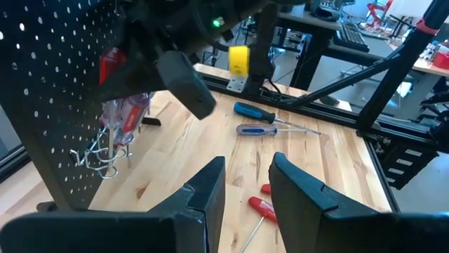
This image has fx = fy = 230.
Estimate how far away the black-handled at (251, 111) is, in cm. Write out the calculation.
Actual size ≈ 11.9 cm
Opposite edges: (234, 106), (274, 119)
Size in pixels = sqrt((274 - 234)^2 + (119 - 106)^2) = 42 px
Distance from the camera = focal length * actual size / size in pixels = 230 * 11.9 / 42 = 65.2 cm
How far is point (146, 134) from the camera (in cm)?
53.9
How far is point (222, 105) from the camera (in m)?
0.694
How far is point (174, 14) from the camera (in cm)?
19.3
